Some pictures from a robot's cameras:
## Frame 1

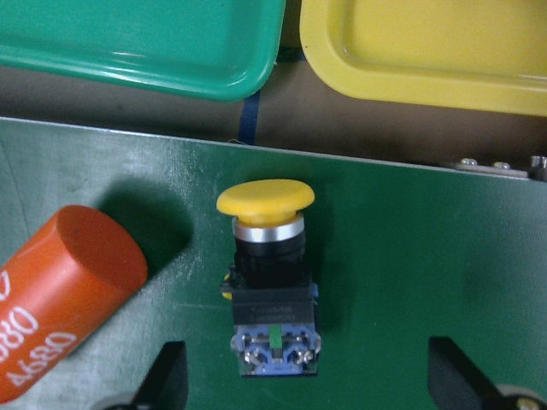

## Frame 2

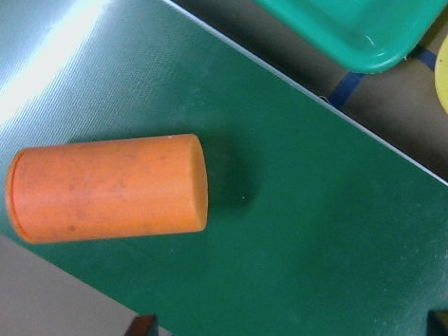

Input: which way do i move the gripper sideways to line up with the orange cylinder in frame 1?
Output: left
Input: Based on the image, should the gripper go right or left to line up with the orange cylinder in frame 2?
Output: left
